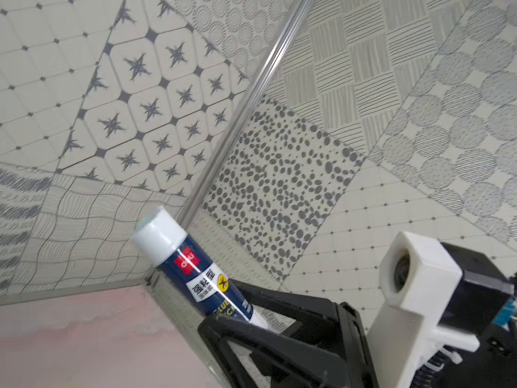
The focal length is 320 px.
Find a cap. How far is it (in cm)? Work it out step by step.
Position in the image: (157, 236)
Endpoints: (145, 217), (173, 253)
Size in the image = √((173 - 145)² + (253 - 217)²) = 46 px
True size ≈ 2.2 cm
Depth = focal length · true size / size in the image = 320 · 2.2 / 46 = 15.3 cm
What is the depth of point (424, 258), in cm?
14.8
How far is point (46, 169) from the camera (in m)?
0.573
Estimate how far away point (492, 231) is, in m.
0.599
